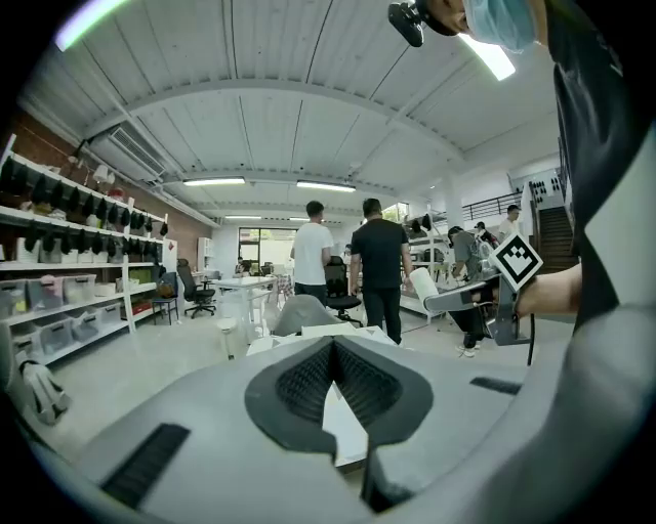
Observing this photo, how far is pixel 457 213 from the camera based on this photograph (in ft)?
7.391

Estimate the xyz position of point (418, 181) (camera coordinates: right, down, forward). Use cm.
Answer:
(200.8, -178.9, 300.2)

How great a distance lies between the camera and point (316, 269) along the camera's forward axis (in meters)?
1.810

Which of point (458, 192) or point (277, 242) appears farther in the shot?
point (277, 242)

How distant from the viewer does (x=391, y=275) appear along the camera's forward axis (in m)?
1.425

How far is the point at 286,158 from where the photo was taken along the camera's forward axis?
2480 mm

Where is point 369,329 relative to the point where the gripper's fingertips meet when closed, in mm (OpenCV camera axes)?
(227, 353, 748)

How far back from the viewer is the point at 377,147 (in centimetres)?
219.4

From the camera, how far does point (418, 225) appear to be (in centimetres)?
258.7

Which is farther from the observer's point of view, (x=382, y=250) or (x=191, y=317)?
(x=191, y=317)

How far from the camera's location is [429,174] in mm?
2665

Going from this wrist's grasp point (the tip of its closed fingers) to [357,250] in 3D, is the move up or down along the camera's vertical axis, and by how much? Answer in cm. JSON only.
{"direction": "up", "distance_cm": 15.4}

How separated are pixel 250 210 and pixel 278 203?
0.924 meters

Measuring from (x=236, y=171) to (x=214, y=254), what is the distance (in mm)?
3542

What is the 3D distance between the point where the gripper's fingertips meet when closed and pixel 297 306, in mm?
1104

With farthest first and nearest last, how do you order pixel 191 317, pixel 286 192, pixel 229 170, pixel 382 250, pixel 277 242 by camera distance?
pixel 277 242, pixel 286 192, pixel 229 170, pixel 191 317, pixel 382 250

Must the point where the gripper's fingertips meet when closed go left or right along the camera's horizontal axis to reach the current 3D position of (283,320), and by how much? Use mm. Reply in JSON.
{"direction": "left", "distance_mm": 333}

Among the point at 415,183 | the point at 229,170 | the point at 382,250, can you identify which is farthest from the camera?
the point at 415,183

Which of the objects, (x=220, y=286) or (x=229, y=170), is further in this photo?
(x=229, y=170)

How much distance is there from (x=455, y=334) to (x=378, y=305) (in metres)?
1.536

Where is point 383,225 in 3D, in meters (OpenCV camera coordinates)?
(0.519, -0.336, 1.423)

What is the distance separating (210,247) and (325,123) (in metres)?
5.409

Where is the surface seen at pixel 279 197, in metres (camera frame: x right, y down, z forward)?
(-1.471, -1.863, 4.222)

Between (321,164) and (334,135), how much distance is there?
81.3 centimetres

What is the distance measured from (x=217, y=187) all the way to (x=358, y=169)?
344.0 centimetres

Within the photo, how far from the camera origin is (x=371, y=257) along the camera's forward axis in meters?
1.423

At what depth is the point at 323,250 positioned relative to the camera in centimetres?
179.2
